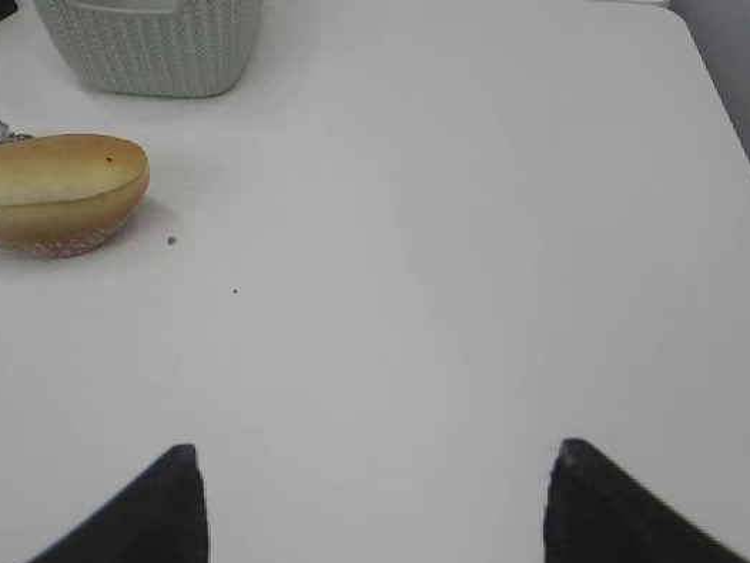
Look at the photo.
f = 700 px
Please report the distance between the fingertips and the bread. (in inches)
13.2 inches
